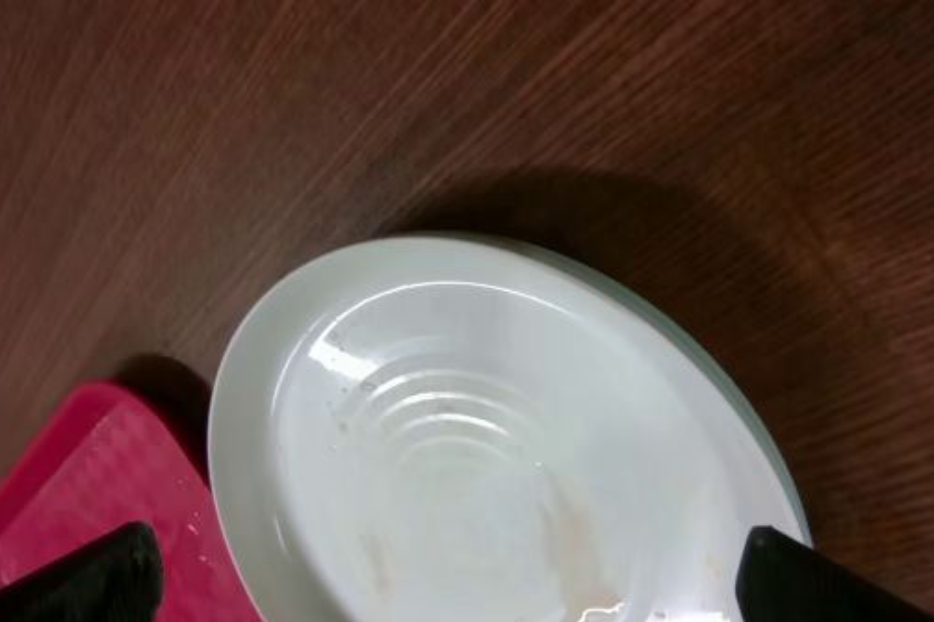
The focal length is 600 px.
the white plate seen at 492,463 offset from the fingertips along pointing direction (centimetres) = 8.0
